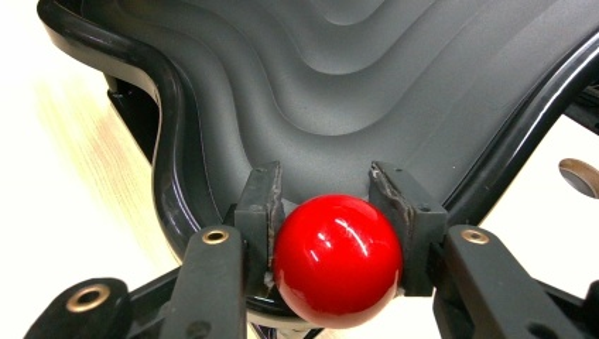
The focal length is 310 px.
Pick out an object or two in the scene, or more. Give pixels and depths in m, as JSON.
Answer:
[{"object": "glossy red ball", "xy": [336, 259], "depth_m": 0.069}]

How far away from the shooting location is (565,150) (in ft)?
1.077

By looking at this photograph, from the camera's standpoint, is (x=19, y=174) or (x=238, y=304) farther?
(x=19, y=174)

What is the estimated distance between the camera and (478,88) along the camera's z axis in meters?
0.135

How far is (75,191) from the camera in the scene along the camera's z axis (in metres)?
0.228

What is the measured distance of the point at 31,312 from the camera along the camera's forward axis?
179mm

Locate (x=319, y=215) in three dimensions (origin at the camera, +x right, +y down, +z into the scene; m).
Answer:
(0.005, 0.011, 0.076)

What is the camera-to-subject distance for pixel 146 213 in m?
0.224

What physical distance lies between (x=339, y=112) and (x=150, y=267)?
0.158 m

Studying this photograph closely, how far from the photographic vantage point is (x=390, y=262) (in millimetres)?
72

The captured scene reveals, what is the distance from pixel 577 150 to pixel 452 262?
0.379m

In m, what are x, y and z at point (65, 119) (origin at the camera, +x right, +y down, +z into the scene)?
(-0.203, -0.044, 0.266)

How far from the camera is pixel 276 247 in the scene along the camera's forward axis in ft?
0.252

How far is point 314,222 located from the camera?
0.247 ft

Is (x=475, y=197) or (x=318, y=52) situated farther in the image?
(x=318, y=52)

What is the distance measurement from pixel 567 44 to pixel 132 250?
0.844 feet

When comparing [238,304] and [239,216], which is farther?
[239,216]

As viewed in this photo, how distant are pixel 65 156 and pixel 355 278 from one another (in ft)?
0.881
